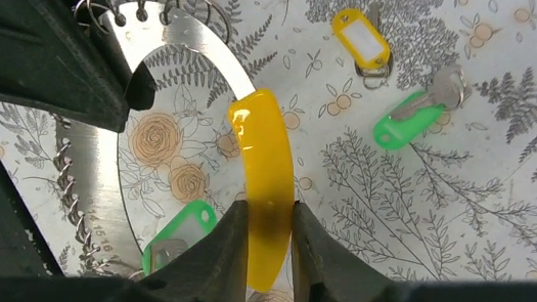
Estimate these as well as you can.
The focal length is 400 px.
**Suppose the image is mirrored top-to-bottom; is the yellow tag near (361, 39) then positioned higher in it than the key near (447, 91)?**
No

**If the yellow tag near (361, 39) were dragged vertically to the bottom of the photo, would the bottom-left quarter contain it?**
No

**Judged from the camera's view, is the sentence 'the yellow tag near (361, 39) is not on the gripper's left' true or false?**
True

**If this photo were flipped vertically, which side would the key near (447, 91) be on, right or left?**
Right

